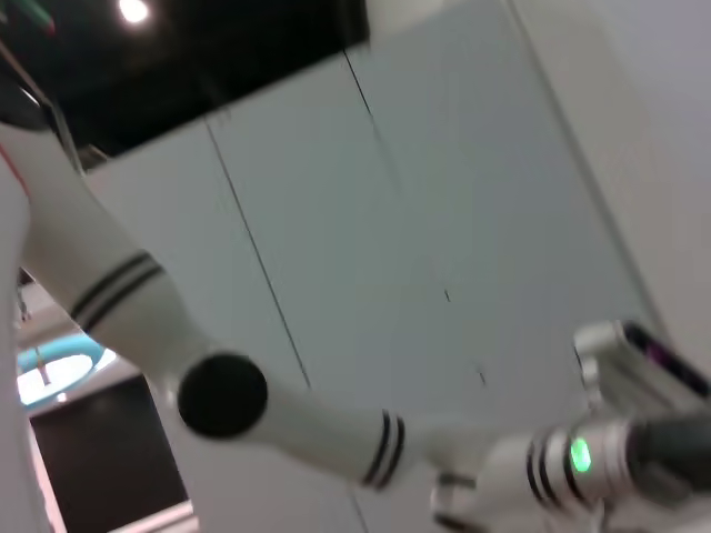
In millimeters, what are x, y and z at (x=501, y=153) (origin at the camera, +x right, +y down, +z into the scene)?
(283, -235, 1374)

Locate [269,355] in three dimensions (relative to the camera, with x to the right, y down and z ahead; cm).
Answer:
(-19.9, 18.6, 143.3)

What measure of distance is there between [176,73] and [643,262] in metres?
3.243

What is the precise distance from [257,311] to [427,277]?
0.372 meters

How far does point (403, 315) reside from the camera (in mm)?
1400

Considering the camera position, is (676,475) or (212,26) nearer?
(676,475)

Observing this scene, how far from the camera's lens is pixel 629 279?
1319 millimetres

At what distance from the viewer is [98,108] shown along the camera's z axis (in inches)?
142.40

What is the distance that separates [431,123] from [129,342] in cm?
105.8

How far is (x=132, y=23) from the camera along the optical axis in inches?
134.63

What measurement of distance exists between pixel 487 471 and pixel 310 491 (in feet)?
3.327

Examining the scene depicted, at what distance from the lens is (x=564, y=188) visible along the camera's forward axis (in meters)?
1.343

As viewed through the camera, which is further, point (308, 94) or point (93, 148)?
point (93, 148)

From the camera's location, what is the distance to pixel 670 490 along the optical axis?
359 mm

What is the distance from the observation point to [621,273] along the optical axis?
1.312 m

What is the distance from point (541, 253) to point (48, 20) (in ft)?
8.417

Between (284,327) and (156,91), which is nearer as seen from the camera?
(284,327)

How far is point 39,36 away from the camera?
119.84 inches

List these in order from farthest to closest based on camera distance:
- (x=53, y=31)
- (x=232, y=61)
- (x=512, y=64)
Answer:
(x=232, y=61) > (x=53, y=31) > (x=512, y=64)

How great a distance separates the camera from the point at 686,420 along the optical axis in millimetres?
353

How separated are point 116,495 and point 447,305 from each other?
12.611ft

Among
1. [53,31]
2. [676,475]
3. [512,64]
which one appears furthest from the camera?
[53,31]

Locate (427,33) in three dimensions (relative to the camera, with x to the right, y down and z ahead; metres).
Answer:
(0.135, -0.496, 1.426)
